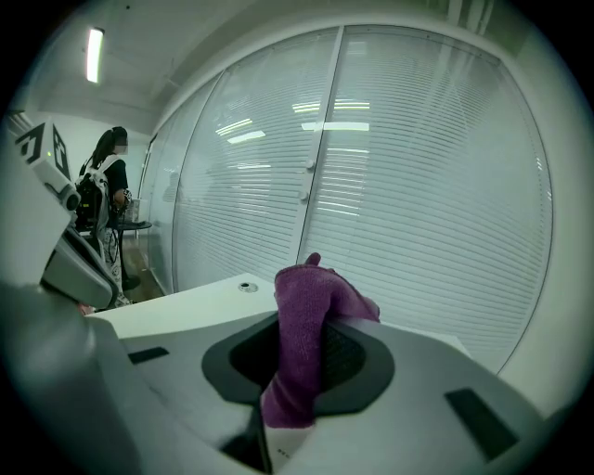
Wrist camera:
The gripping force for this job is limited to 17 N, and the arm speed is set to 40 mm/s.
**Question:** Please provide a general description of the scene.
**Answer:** A gripper holds a purple cloth above a white surface in an indoor room. Behind it are large glass panels with white horizontal blinds, and a person wearing a backpack stands on the left near part of a robotic device.

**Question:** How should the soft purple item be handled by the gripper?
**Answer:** Grip a gathered fold of the fabric firmly and lift it slowly so that it does not slip or snag.

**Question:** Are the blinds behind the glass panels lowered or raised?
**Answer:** Lowered

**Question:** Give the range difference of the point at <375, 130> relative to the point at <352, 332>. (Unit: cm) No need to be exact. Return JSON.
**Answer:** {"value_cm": 31}

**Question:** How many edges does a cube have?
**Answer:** Twelve edges

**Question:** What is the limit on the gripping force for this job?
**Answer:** 17 N

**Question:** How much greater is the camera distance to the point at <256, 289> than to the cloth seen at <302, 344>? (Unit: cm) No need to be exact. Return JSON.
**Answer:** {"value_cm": 37}

